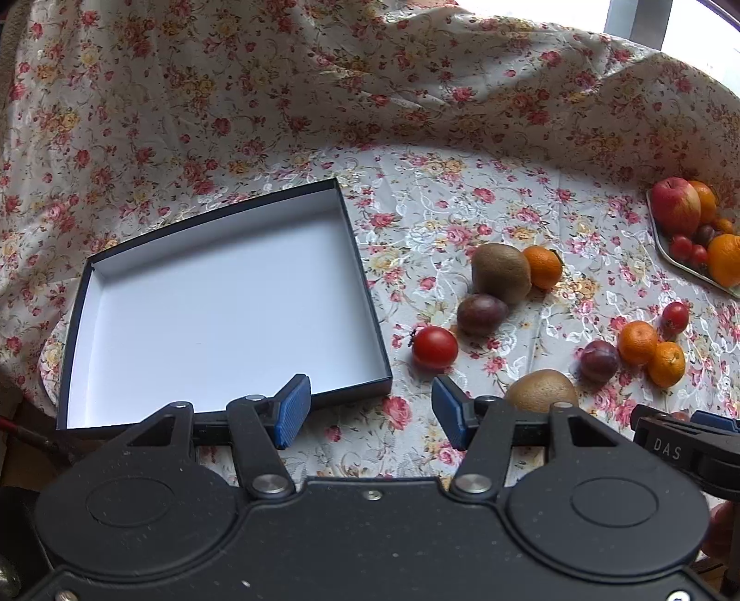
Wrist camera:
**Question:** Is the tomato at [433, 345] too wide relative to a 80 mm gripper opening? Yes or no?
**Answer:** No.

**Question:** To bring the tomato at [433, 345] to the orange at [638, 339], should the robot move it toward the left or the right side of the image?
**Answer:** Right.

